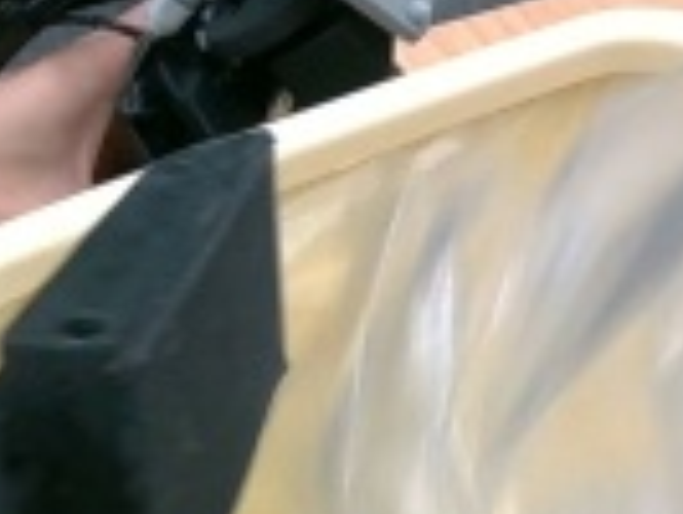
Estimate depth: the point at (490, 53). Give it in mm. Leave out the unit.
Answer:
204
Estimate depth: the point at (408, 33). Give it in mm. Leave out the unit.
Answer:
286
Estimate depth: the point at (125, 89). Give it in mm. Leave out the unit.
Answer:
300
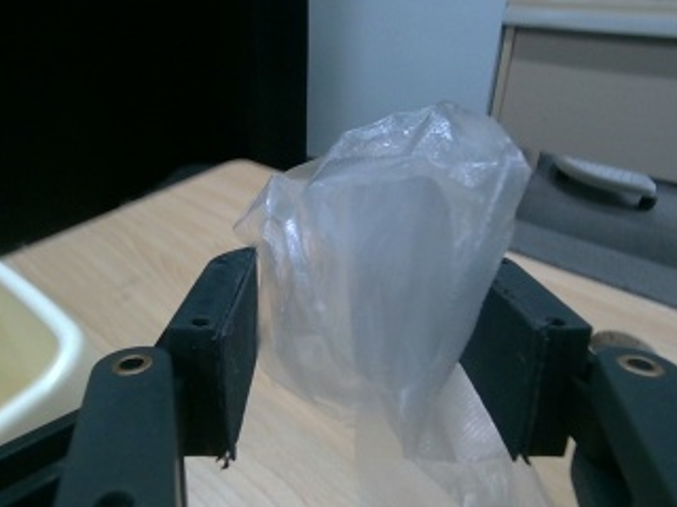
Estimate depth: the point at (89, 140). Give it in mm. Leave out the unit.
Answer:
1260
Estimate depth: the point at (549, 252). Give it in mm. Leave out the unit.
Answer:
1537
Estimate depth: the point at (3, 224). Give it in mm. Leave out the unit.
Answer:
1155
